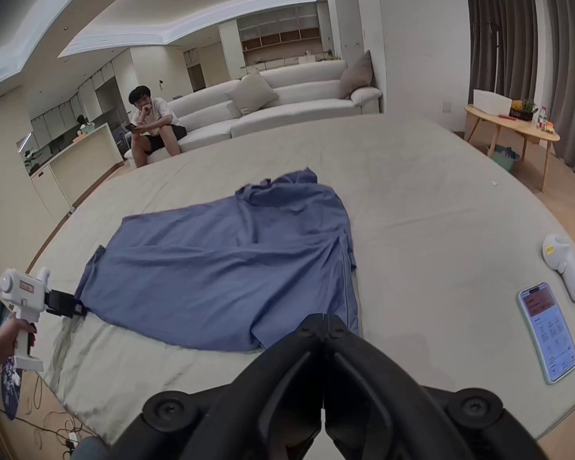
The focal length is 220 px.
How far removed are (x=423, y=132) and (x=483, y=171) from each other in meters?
0.317

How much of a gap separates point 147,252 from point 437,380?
0.547 metres

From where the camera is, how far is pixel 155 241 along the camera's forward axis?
46.9 cm

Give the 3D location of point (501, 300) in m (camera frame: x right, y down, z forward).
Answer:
(0.289, 0.103, 0.198)

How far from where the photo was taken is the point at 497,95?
91.2cm

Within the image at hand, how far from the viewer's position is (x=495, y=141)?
0.905m

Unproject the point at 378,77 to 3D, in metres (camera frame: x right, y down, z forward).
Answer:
(0.712, -1.270, 1.450)

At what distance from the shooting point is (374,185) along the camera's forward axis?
1.478 feet

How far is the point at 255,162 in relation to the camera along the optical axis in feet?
2.267

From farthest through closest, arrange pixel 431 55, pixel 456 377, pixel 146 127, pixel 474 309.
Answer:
pixel 146 127, pixel 431 55, pixel 474 309, pixel 456 377

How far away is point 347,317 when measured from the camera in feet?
0.809

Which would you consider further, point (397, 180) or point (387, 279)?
point (397, 180)

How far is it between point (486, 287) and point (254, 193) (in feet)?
1.460

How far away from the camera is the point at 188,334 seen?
286 mm

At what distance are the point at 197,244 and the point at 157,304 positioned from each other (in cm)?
14.0

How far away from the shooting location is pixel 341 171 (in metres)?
0.527

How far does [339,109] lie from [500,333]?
1.843 m

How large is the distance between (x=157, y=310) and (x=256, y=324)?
19.2 centimetres

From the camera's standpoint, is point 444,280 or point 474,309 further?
point 444,280

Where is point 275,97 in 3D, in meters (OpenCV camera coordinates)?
(-0.165, -1.347, 2.017)

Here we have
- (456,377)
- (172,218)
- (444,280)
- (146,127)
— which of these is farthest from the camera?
(146,127)

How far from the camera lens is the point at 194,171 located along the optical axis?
77.1 cm

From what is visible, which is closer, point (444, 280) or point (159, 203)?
point (444, 280)
